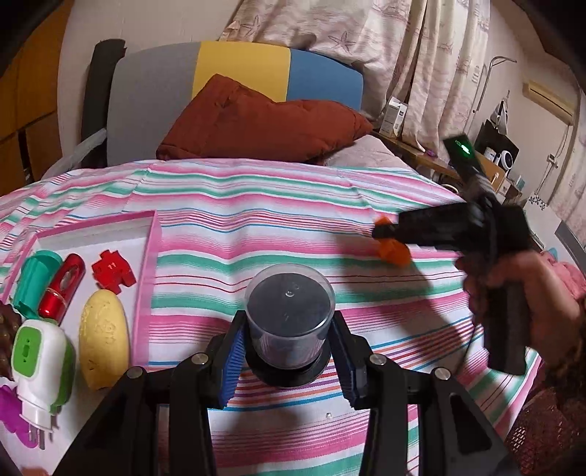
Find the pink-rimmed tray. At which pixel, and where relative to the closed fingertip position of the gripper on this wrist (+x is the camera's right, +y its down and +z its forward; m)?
[150,249], offset (-0.112, -0.040, 0.028)

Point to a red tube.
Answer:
(62,289)

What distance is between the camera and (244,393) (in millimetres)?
125

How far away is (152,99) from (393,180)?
0.890 meters

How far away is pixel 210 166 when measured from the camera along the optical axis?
1.145ft

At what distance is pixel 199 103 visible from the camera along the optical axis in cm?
40.3

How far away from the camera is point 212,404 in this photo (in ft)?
0.206

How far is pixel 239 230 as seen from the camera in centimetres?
23.9

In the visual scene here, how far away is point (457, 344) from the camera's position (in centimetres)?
17.7

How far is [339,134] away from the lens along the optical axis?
523mm

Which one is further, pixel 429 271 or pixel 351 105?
pixel 351 105

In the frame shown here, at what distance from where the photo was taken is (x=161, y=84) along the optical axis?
569mm

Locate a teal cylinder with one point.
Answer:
[37, 282]

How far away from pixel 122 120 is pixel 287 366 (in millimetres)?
1011

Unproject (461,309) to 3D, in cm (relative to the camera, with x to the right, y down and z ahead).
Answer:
(21.9, 6.8, 21.8)

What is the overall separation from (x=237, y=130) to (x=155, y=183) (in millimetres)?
244

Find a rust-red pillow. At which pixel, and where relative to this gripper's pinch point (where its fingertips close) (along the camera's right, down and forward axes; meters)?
[256, 121], offset (-0.070, -0.333, 0.303)

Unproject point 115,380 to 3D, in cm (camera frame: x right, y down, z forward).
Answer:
(-9.8, 7.1, 8.5)

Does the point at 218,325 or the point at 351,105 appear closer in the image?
the point at 218,325

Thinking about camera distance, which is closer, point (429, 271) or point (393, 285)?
point (393, 285)

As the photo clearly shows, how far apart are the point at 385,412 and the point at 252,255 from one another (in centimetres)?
18.2
